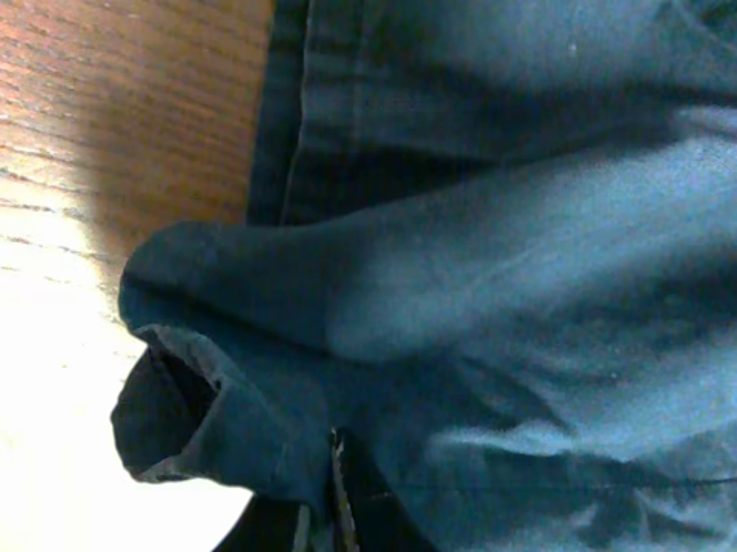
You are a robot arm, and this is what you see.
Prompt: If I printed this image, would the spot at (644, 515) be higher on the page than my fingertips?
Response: no

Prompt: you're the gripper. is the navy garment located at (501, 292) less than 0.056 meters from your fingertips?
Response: no

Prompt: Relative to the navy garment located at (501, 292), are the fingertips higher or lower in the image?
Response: lower

